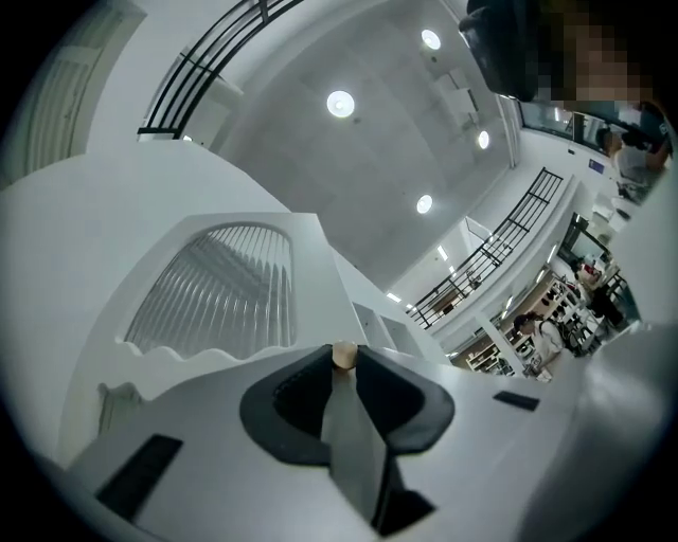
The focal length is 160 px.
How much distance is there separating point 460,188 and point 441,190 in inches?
37.38

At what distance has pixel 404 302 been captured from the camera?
7.503m

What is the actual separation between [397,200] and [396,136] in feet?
6.534

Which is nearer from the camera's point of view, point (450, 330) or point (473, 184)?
point (450, 330)

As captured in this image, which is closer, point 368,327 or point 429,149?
point 368,327

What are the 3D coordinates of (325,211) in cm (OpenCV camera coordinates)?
(-48.6, -179.7, 480.2)

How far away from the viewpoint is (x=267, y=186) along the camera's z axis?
155.69 inches

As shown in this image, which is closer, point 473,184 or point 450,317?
point 450,317

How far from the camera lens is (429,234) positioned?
5.677 metres

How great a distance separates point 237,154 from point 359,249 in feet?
15.758

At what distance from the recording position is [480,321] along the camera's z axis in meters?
3.135

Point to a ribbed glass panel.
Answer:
[216, 296]

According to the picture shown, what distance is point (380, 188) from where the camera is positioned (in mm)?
4610

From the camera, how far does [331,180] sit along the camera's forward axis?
4.244 meters

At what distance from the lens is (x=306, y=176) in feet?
13.263

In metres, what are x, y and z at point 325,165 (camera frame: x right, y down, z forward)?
(-0.430, -2.841, 3.948)

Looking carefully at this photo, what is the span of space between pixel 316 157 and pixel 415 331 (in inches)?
178.74

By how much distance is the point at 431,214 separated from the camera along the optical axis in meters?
5.243
